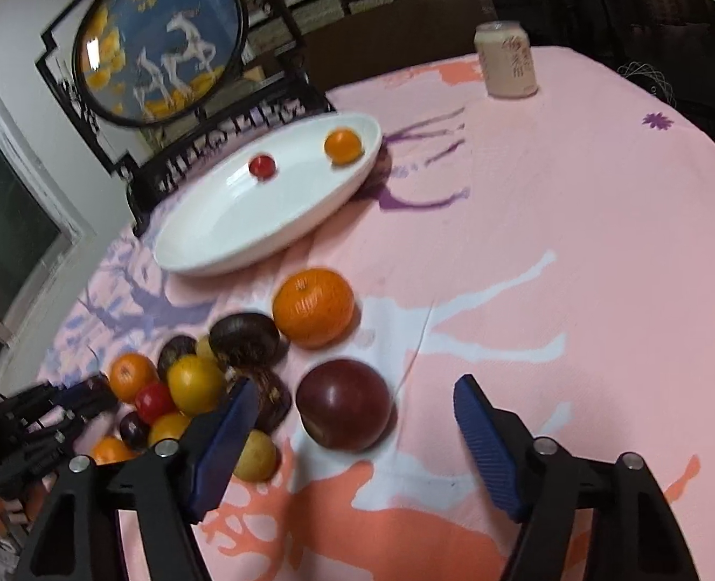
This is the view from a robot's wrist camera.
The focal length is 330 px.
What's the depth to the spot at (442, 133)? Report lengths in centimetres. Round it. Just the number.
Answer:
29
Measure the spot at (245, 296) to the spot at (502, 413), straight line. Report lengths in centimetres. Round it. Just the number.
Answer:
20
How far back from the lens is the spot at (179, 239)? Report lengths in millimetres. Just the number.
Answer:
321
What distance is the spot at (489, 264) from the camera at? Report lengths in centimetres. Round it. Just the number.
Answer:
17
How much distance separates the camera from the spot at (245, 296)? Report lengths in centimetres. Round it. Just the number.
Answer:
24
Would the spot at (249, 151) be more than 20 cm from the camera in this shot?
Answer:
yes
